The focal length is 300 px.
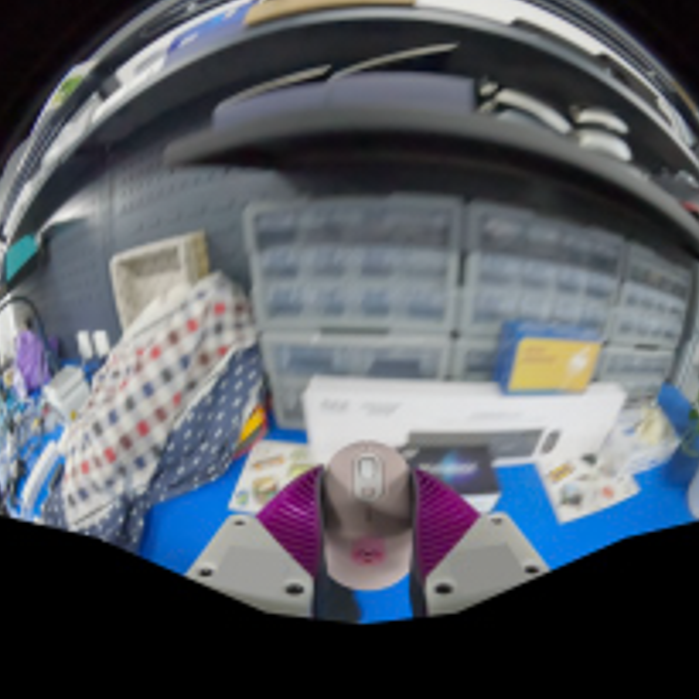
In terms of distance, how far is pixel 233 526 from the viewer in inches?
3.42

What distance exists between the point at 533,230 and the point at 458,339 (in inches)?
7.53

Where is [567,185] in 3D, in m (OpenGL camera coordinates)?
(0.411, 0.317, -0.382)

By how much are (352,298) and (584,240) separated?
357 mm

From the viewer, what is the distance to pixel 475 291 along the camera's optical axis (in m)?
0.371

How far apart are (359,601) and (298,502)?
271 mm

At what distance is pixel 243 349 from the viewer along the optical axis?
1.519 ft

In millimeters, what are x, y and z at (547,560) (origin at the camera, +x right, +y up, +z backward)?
(260, -283, -247)

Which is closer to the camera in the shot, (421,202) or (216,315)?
(421,202)

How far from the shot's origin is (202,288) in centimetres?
45.7

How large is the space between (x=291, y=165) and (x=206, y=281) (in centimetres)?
26.2

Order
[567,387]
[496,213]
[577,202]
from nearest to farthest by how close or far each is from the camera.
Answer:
[496,213] < [567,387] < [577,202]

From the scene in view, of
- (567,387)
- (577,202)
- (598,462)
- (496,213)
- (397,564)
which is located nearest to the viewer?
(397,564)

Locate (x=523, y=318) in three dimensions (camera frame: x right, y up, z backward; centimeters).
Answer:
(25.0, 4.5, -37.7)

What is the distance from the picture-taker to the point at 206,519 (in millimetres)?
352

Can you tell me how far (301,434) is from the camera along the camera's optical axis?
52.4 cm

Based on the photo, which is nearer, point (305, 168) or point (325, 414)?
point (325, 414)

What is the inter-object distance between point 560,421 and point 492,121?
1.380ft

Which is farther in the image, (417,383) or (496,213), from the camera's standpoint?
(417,383)

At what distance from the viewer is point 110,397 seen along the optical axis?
331 millimetres

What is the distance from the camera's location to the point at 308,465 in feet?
1.499

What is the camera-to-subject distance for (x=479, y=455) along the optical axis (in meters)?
0.386

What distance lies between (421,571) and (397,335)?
0.366 metres
